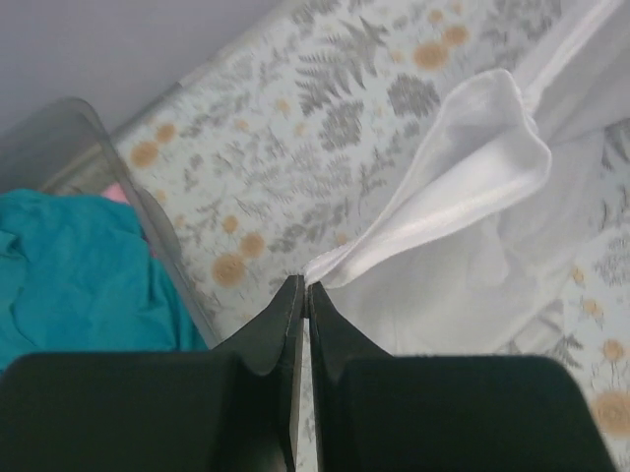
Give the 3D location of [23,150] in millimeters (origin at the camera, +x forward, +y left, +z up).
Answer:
(470, 351, 109)

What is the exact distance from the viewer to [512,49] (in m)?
0.454

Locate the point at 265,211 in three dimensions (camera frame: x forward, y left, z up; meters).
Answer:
(0.460, 0.050, 0.033)

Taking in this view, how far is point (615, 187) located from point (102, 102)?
607 millimetres

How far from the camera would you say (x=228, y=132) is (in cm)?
49.5

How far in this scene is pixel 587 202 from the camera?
15.71 inches

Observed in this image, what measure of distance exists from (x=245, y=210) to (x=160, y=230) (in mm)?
111

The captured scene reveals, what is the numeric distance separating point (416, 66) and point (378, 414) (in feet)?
1.678

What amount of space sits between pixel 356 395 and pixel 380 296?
0.384 meters

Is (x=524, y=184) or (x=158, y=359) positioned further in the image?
(x=524, y=184)

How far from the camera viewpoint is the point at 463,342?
0.386 meters

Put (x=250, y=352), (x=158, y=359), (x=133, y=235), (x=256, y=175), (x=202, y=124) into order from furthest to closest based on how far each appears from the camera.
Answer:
(x=202, y=124)
(x=256, y=175)
(x=133, y=235)
(x=250, y=352)
(x=158, y=359)

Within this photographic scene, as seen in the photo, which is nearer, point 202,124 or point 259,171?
point 259,171

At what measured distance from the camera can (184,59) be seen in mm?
516

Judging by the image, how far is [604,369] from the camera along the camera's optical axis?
14.22 inches

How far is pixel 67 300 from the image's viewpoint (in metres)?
0.423

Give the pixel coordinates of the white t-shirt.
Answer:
(443, 157)

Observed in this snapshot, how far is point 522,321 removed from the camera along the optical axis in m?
0.380
